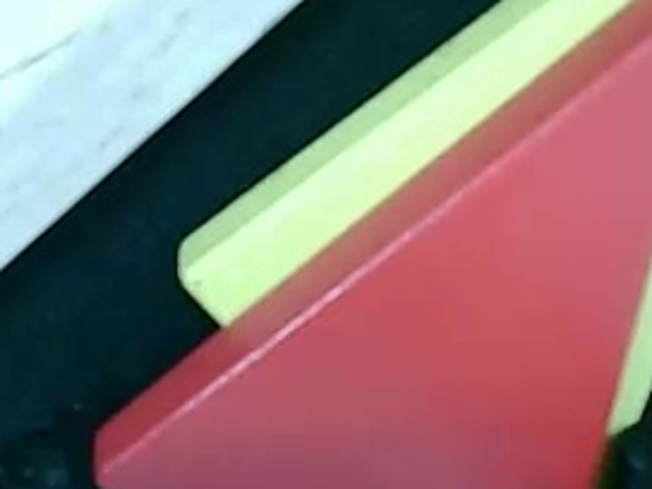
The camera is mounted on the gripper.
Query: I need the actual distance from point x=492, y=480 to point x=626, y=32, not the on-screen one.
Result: 5.0 cm
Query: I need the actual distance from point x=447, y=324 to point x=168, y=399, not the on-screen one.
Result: 3.0 cm
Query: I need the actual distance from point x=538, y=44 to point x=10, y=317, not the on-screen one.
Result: 6.3 cm
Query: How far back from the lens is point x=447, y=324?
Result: 11.2 cm
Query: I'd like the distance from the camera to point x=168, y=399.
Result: 11.5 cm
